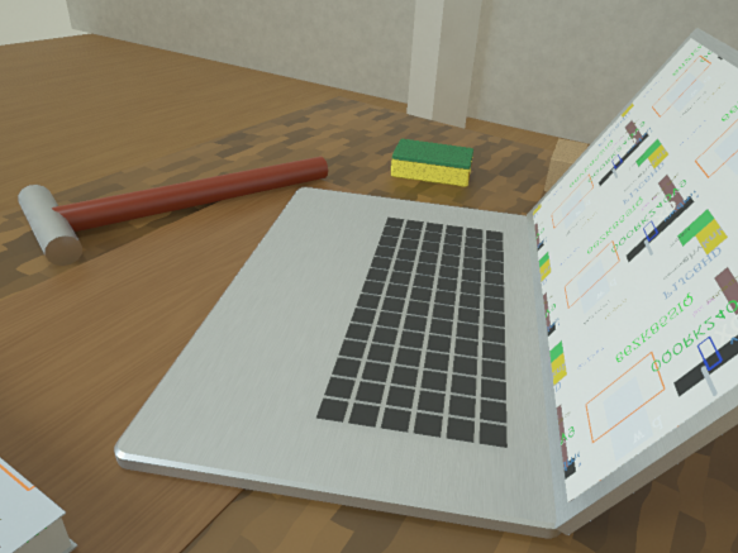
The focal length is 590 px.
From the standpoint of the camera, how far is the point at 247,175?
0.604 metres

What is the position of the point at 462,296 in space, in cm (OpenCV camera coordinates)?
(7.3, 1.6, 45.4)

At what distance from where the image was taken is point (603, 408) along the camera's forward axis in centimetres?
30.6

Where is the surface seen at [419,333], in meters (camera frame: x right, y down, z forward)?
(0.036, 0.040, 0.413)

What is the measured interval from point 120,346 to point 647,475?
1.092 feet

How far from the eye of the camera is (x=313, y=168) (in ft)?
2.099

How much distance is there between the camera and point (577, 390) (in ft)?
1.100

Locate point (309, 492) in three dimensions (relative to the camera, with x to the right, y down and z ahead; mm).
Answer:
(-30, 112, 308)

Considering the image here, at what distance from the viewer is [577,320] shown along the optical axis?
378 millimetres

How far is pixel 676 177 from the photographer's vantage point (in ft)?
1.198

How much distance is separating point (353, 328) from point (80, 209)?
0.919 feet

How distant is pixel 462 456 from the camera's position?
324mm

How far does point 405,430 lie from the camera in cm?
33.7

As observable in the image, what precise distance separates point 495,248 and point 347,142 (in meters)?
0.323

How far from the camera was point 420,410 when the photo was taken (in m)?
0.352
